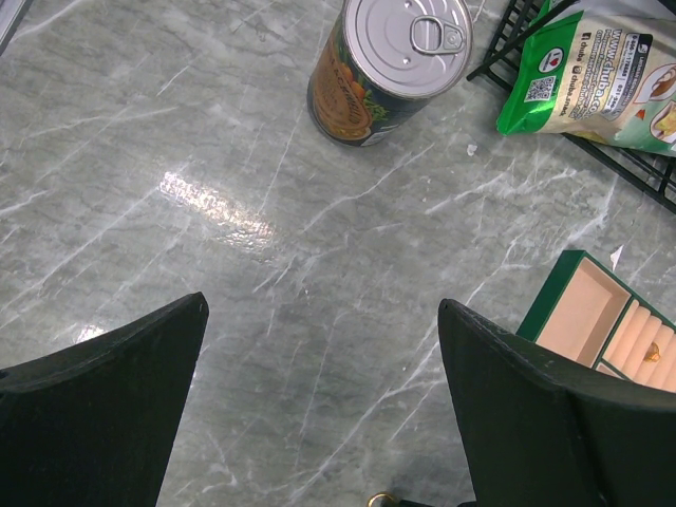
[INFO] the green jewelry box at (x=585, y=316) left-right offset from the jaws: Right by 22.8 cm.
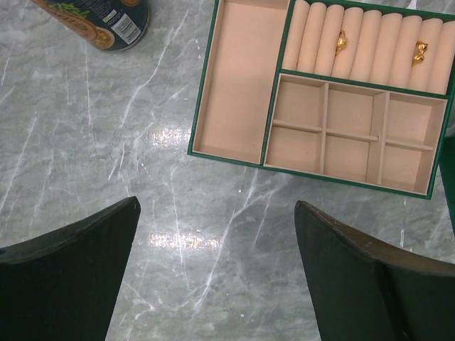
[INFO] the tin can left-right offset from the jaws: Left by 9.2 cm.
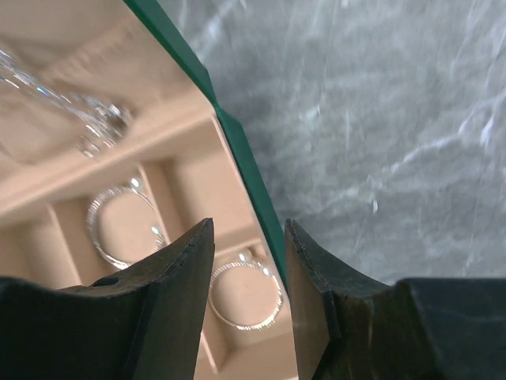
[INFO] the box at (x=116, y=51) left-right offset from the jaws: Left by 6.3 cm.
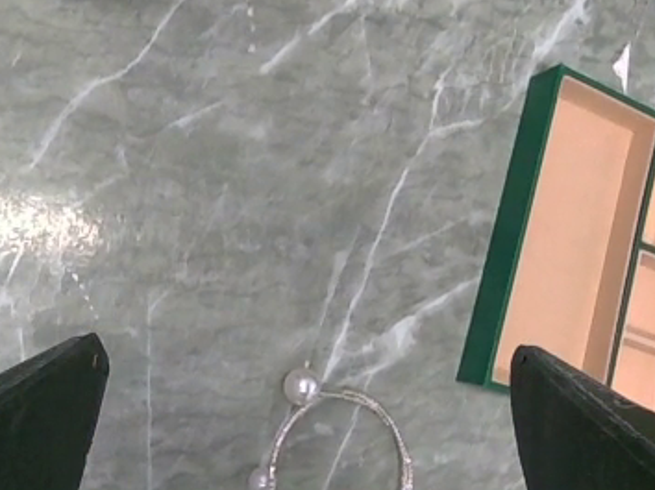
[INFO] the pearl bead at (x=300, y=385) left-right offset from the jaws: Left by 0.8 cm.
